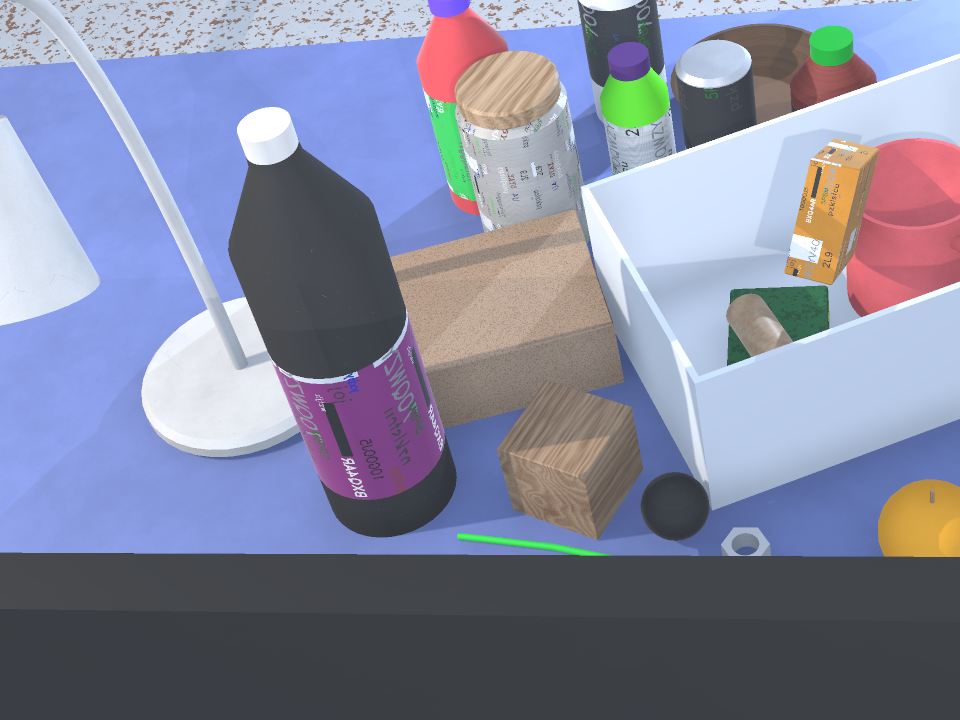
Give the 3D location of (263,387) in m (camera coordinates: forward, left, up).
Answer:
(1.160, 0.155, -0.020)

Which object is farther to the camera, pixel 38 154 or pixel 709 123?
pixel 38 154

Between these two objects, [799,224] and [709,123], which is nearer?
[799,224]

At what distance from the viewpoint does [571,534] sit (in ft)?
3.414

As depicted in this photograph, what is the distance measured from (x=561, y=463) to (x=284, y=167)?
25.8cm

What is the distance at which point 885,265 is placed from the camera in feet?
3.484

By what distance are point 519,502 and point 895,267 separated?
28.9cm

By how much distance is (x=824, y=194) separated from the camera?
975 mm

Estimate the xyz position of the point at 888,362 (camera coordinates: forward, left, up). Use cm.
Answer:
(98.7, -24.8, -0.2)

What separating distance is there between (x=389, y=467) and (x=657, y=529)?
6.75 inches

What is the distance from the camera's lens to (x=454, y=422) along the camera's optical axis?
3.677 feet

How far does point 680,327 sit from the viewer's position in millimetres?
1144

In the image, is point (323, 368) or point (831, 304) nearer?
point (323, 368)

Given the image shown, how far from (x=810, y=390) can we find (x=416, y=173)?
45.7cm

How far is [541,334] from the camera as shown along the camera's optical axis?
1.087m

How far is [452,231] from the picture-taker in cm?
126.6

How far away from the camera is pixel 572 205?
1182mm
